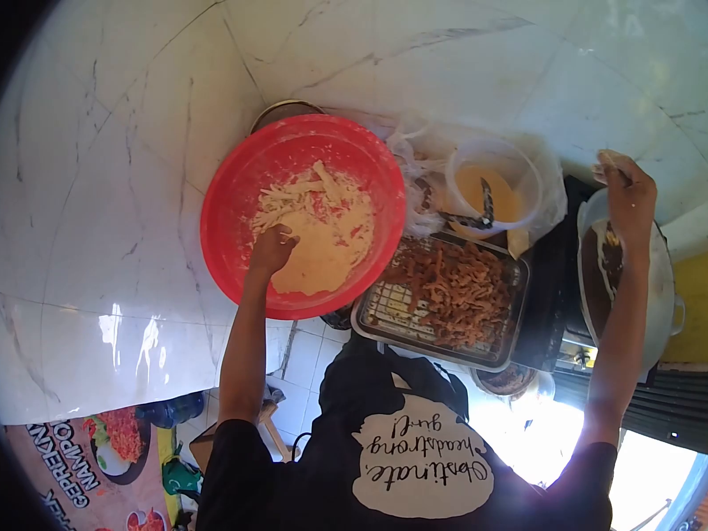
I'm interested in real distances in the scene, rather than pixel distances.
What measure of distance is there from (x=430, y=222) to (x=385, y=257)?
17.5 cm

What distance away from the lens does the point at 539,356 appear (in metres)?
0.425

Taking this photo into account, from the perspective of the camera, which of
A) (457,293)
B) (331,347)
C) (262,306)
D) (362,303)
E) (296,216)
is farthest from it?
(331,347)

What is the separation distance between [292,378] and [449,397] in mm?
990

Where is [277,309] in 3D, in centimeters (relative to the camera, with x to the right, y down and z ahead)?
(-14.0, 7.9, 47.5)

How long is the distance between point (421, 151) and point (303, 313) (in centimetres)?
49.1

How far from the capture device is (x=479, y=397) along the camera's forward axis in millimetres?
1155

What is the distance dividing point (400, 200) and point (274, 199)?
0.346m

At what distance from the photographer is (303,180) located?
687 millimetres

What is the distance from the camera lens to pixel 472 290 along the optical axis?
52.5cm

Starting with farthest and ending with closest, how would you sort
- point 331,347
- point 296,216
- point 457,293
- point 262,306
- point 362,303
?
point 331,347 → point 296,216 → point 362,303 → point 457,293 → point 262,306

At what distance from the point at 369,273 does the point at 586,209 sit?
444 millimetres

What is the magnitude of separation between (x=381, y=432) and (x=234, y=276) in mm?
432

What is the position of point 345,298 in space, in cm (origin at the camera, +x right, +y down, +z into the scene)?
(-1.5, 5.8, 47.3)

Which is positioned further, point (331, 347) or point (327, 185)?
point (331, 347)

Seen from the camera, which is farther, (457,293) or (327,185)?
(327,185)

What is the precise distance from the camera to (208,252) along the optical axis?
1.735 feet

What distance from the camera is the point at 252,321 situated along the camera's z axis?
0.404m

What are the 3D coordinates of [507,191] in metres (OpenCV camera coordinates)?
(0.375, -0.186, 0.579)

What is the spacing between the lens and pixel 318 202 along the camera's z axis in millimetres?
676

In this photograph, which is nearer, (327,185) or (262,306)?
(262,306)

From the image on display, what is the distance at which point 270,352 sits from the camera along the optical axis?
115.4 cm

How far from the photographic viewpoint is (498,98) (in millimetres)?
401
